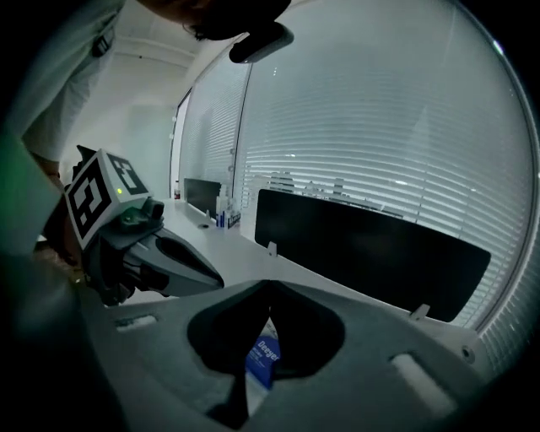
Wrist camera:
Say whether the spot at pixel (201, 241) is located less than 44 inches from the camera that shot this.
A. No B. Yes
B.
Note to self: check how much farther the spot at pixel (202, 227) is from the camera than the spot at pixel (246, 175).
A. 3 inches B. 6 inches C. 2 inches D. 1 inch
A.
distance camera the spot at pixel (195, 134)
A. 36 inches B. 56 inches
A.
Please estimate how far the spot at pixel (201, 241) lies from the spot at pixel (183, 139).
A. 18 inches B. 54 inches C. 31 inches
B.
